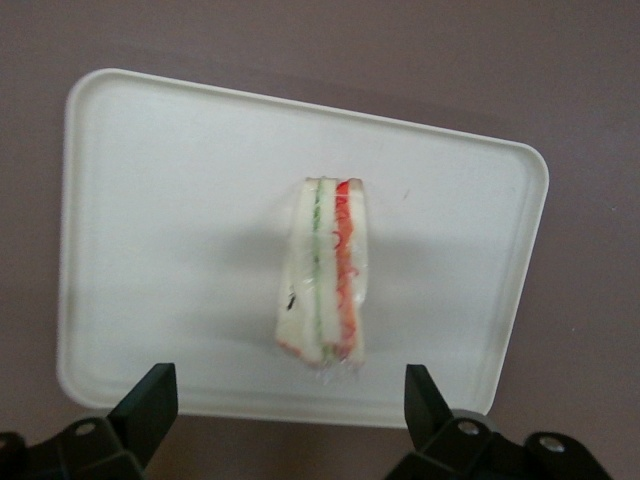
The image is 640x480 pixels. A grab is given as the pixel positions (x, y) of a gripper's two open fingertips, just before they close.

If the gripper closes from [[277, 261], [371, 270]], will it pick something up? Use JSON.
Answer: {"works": true}

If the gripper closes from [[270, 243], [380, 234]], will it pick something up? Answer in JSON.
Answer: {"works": true}

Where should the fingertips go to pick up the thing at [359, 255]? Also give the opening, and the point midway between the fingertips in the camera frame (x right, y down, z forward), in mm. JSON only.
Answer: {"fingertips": [[271, 265], [375, 269]], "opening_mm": 83, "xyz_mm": [1, 17, 308]}

